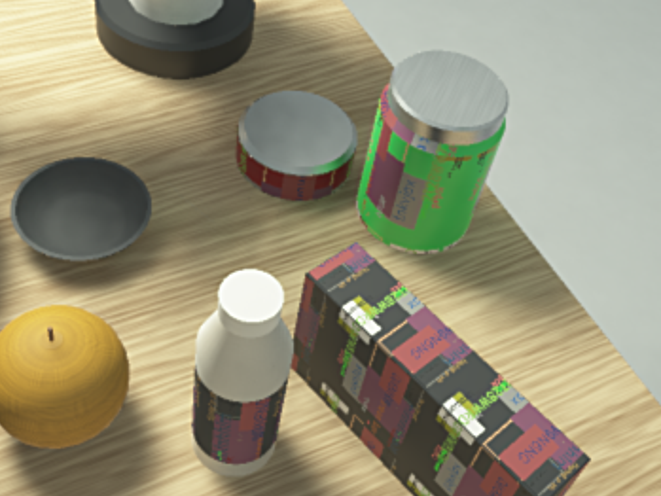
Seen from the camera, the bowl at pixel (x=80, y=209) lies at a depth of 62.8 cm.
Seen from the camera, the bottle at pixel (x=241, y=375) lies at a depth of 45.0 cm.
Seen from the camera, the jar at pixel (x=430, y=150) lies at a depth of 56.9 cm.
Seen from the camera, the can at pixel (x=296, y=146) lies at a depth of 64.9 cm.
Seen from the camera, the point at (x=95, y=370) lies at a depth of 48.6 cm.
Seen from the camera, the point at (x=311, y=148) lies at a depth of 65.0 cm.
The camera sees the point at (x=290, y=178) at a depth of 64.1 cm.
